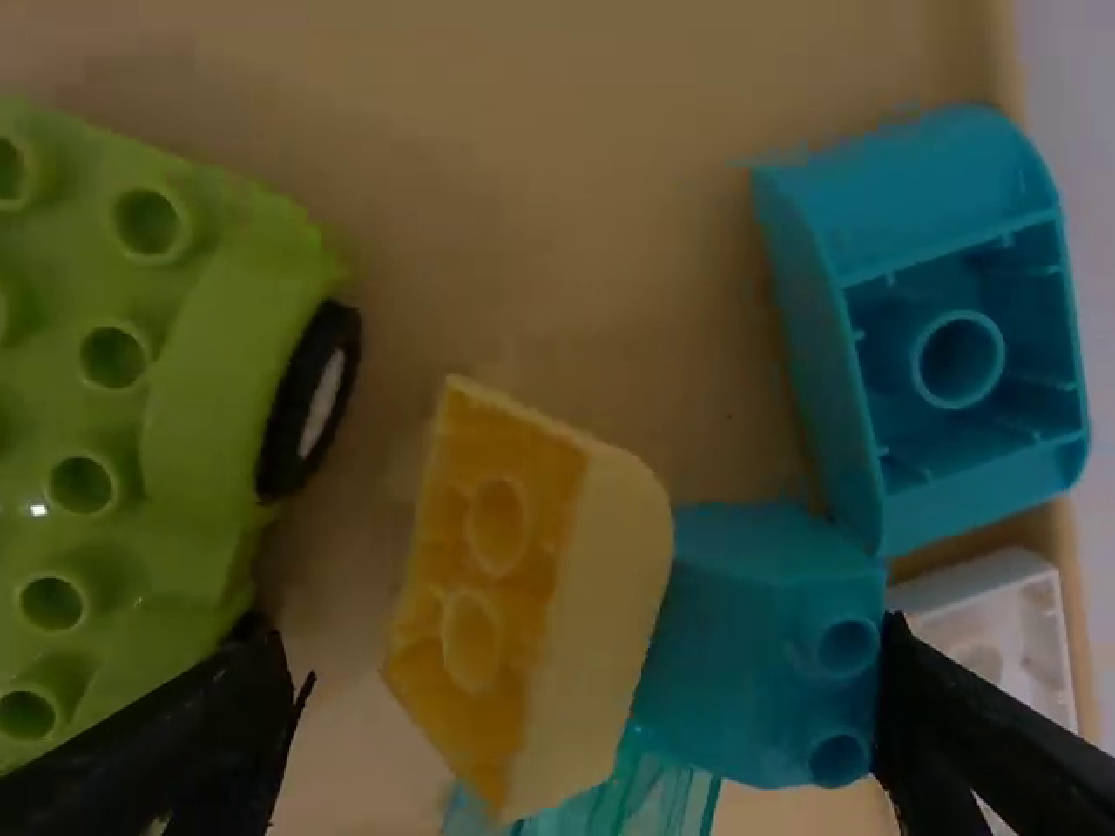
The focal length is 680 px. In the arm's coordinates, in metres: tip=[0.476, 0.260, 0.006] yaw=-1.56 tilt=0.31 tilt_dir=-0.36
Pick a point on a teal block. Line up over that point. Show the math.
Teal block: pixel (762, 653)
Spot straight below the gripper: (575, 671)
Offset right in the image ≈ 0.024 m
Offset up in the image ≈ 0.005 m
Image right, in the arm's axes = (cos(yaw), sin(yaw)) = (cos(-1.56), sin(-1.56)) = (0.011, -1.000)
Image up, in the arm's axes = (-sin(yaw), cos(yaw)) = (1.000, 0.011)
Move = offset right × image right + offset up × image up = 0.024 × (0.011, -1.000) + 0.005 × (1.000, 0.011) = (0.005, -0.024) m
New position = tip + move = (0.476, 0.260) + (0.005, -0.024) = (0.481, 0.236) m
Length of the move = √(0.005² + (-0.024)²) = 0.025 m
Lined up to begin with (within 0.02 m)? 0.025 ≥ 0.02, so no
